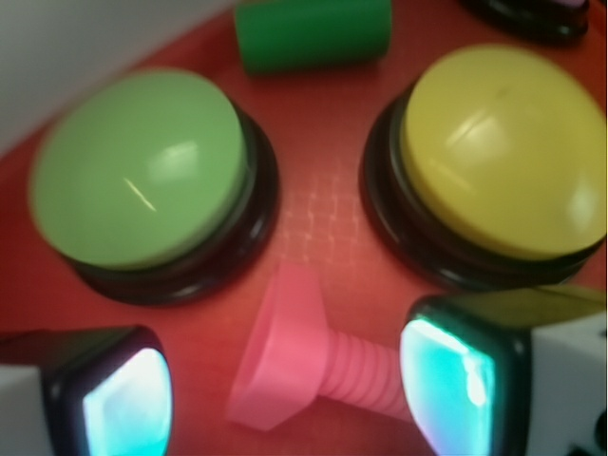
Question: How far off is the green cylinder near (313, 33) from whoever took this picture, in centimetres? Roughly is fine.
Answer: 12cm or so.

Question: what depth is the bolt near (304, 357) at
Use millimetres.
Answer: 65mm.

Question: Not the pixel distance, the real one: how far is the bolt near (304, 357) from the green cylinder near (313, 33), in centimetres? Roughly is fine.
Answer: Just about 11cm.

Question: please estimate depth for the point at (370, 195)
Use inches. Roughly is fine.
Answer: Its depth is about 4in.

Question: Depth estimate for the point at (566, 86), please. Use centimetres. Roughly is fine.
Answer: It's roughly 9cm from the lens.

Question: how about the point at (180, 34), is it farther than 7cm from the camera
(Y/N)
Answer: Y.

